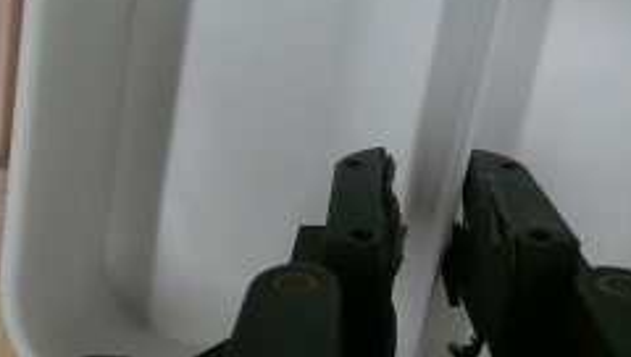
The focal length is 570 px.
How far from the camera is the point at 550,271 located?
0.075m

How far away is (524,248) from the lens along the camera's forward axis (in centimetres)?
7.5

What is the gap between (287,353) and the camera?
2.40 inches

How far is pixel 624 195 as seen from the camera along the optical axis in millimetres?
174

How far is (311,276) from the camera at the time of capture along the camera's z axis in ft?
0.245

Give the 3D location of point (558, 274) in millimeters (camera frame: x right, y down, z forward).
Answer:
(33, 13, 75)

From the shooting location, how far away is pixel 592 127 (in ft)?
0.565

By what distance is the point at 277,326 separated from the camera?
66 millimetres

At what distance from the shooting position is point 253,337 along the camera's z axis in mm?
64

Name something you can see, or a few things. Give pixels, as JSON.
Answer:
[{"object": "thin white divider wall", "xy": [479, 24]}]
